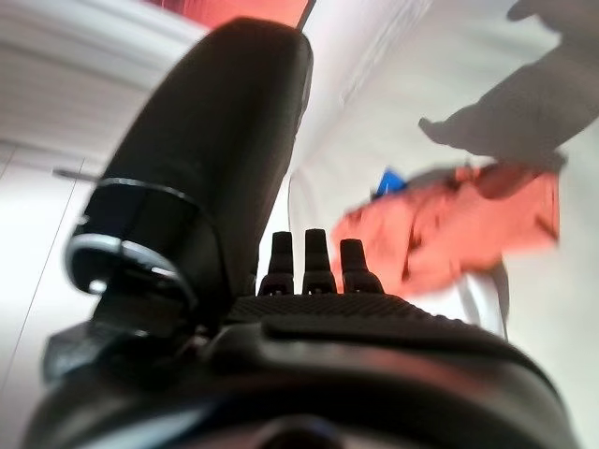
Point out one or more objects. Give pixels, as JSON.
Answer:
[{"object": "red cloth", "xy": [469, 220]}]

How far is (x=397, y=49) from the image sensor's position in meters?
0.47

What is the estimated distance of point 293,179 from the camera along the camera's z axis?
0.68 metres

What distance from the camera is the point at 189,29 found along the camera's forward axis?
1495 millimetres

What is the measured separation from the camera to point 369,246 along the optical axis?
1.055 feet

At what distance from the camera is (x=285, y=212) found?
68.9 cm

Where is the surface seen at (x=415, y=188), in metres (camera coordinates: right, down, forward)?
(0.178, -0.043, 0.366)

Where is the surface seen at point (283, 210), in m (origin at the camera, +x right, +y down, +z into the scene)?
(0.016, -0.028, 0.703)

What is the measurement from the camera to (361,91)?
527mm

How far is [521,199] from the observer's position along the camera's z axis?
0.23 metres

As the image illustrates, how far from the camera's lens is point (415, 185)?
36.7 centimetres
